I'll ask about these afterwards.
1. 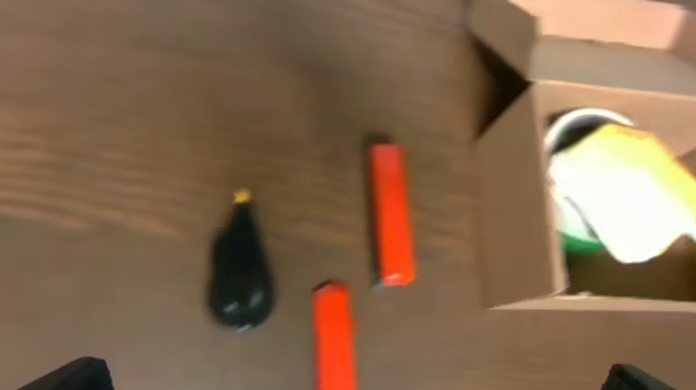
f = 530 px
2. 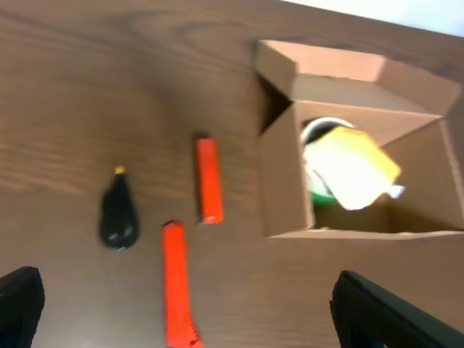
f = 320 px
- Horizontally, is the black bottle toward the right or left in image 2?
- left
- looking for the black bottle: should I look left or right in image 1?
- left
